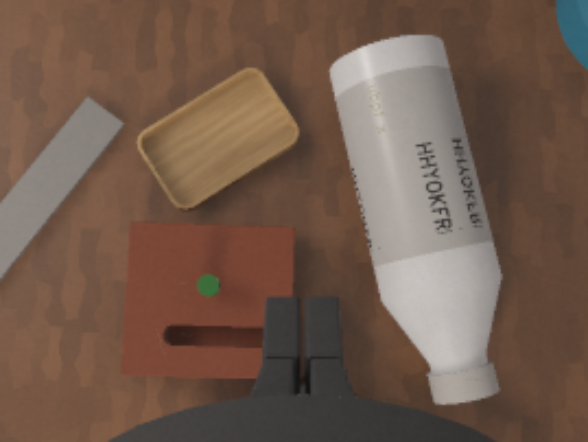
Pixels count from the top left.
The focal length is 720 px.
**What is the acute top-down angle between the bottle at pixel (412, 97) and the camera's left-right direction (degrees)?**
78°

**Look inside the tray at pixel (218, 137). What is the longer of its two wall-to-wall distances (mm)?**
70 mm

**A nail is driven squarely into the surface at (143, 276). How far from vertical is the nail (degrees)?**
0°

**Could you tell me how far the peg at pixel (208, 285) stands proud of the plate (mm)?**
14 mm

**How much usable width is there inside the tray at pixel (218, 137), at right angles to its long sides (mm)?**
43 mm

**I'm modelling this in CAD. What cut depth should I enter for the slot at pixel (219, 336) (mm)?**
13 mm

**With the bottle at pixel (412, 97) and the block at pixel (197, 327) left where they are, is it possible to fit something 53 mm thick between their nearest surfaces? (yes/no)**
no

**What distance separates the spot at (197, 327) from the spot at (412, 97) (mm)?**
144 mm

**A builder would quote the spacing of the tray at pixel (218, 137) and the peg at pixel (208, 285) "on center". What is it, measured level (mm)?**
75 mm

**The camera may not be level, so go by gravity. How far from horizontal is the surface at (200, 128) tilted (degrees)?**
0°

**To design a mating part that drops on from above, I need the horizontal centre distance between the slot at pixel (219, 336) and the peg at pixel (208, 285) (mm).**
23 mm

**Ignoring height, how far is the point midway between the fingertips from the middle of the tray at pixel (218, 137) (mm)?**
96 mm

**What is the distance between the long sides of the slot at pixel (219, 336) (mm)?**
9 mm

